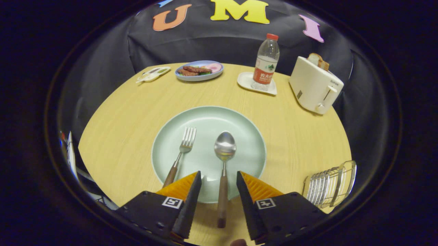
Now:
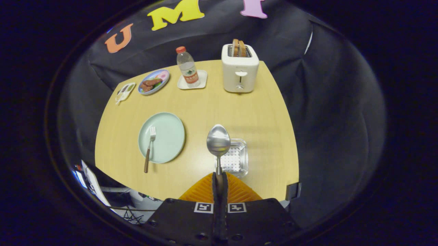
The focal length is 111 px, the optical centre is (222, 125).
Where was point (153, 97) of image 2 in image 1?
[196, 87]
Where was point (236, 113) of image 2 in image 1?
[315, 136]
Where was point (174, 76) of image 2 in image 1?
[229, 71]
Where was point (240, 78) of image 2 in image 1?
[326, 95]
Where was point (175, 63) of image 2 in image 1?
[225, 62]
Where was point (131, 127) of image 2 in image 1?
[145, 117]
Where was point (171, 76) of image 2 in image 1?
[224, 71]
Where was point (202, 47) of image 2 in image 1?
hidden
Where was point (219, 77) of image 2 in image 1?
[289, 89]
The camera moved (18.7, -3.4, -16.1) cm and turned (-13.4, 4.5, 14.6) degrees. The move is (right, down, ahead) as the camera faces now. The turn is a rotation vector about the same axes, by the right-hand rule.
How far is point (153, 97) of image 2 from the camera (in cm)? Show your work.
In image 1: (196, 87)
Lens distortion: too large to triangulate
Depth ≈ 45.7 cm
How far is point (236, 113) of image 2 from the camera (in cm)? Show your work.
In image 1: (315, 136)
Lens distortion: too large to triangulate
Depth ≈ 39.7 cm
